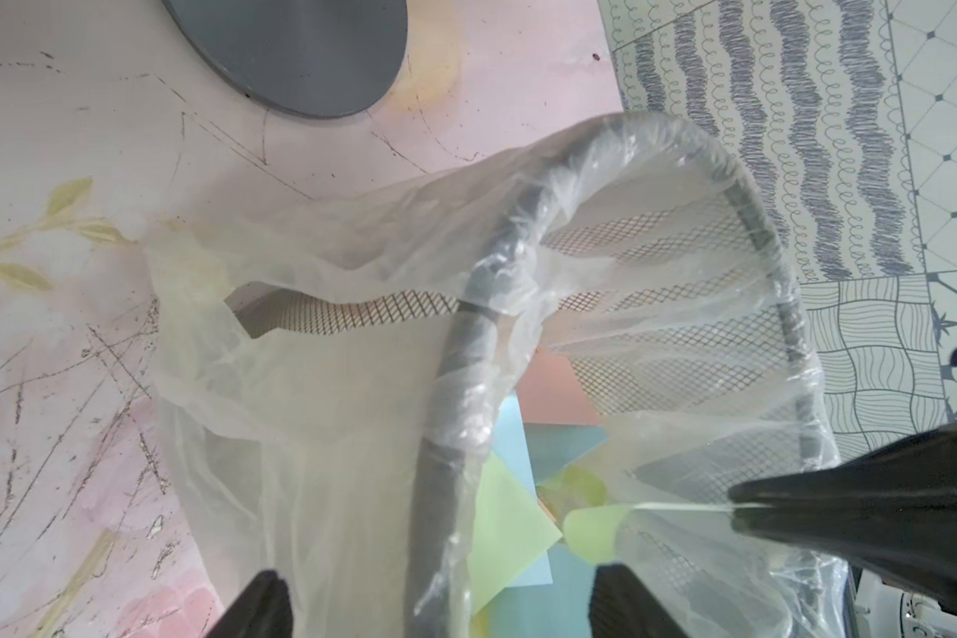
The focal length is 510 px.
The lateral correction needed for the pale yellow sticky note at 515,532 is to the right.
Along the camera's viewing axis, the pale yellow sticky note at 515,532 is 21.5 cm out.
